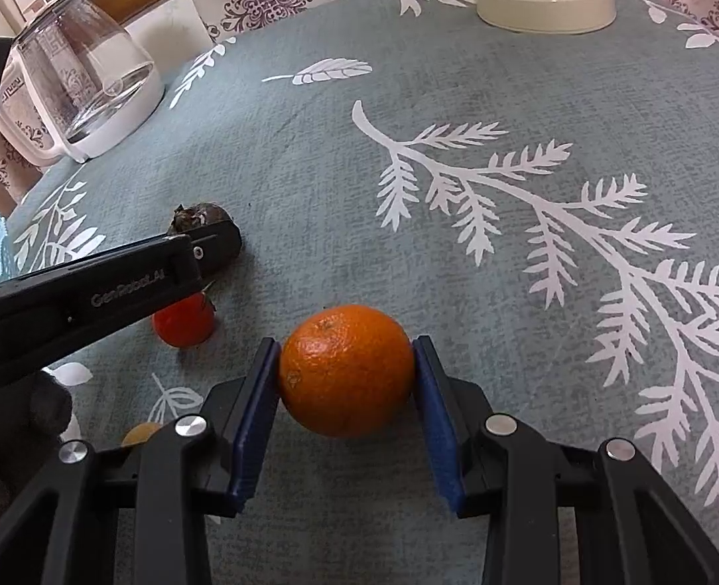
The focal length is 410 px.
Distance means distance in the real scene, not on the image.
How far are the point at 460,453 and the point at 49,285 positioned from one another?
10.1 centimetres

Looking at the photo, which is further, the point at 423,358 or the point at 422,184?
the point at 422,184

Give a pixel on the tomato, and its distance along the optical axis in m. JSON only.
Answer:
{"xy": [182, 325], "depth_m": 0.162}

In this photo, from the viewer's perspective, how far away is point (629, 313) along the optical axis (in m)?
0.12

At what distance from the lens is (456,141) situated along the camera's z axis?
192 mm

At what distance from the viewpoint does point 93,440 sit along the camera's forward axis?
15.9 centimetres

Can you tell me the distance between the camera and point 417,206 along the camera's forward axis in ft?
0.57

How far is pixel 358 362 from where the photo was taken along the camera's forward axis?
10.3 centimetres

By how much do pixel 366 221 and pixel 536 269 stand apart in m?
0.08

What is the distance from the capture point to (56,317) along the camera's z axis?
0.08 meters

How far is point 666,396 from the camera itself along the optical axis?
0.10 m

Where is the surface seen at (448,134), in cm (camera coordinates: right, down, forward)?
(4.6, -8.0, 19.6)

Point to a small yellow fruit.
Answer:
(142, 433)

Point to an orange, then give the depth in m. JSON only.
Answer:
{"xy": [347, 357], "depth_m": 0.103}

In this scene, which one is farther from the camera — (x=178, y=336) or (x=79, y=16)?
(x=79, y=16)

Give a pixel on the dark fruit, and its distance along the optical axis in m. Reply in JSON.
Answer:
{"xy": [197, 216], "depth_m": 0.192}

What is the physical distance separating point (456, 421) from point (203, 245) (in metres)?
0.15

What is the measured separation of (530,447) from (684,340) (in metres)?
0.08

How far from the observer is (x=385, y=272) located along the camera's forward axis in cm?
16.3

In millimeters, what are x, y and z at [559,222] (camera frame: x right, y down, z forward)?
(80, -26, 148)

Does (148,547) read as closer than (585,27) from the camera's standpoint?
Yes
